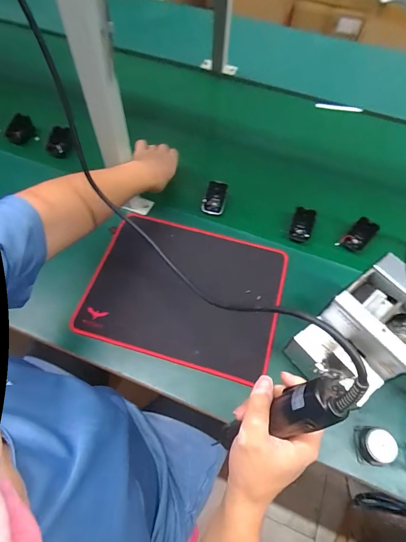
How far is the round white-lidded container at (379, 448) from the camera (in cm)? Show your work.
Edges: (355, 446), (398, 446)
True size ≈ 6.3 cm
Size in pixels = 398 - 355 = 43 px
Focal length ≈ 330 px
Distance = focal length · true size / size in pixels = 330 · 6.3 / 43 = 48.3 cm
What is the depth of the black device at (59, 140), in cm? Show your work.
Edges: (58, 126), (58, 158)
True size ≈ 7.1 cm
Size in pixels = 158 - 126 = 32 px
Distance = focal length · true size / size in pixels = 330 · 7.1 / 32 = 73.2 cm
